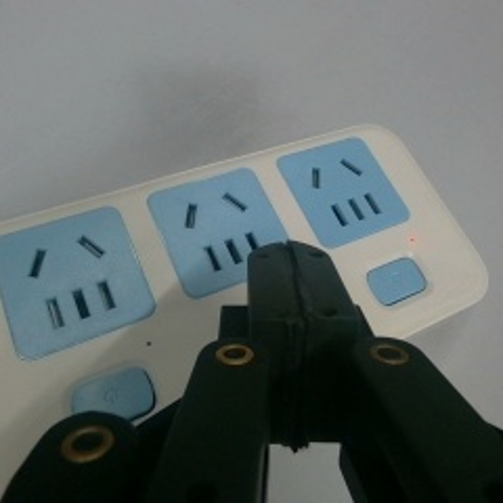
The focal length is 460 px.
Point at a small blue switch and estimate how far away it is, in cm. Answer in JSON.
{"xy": [395, 283], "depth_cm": 13.2}
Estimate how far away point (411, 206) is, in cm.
14.6
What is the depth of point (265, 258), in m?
0.093
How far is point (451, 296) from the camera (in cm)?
13.5
